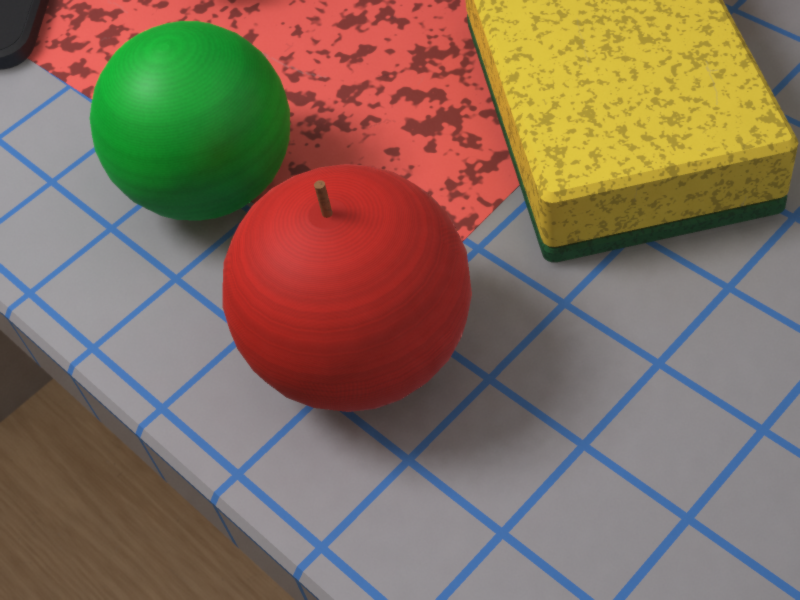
Question: From this vantage point, how far off is the ball @ (190,120)?
Answer: 31.5 cm

Question: What is the true 3D distance from the point at (326,86) to the ball @ (190,120)?
Answer: 8.1 cm

Question: Work out how far the point at (329,181) is from the camera's viewpoint.
Answer: 28.5 cm

Question: Which of the point at (554,196) and the point at (115,202) is the camera farther from?
Answer: the point at (115,202)

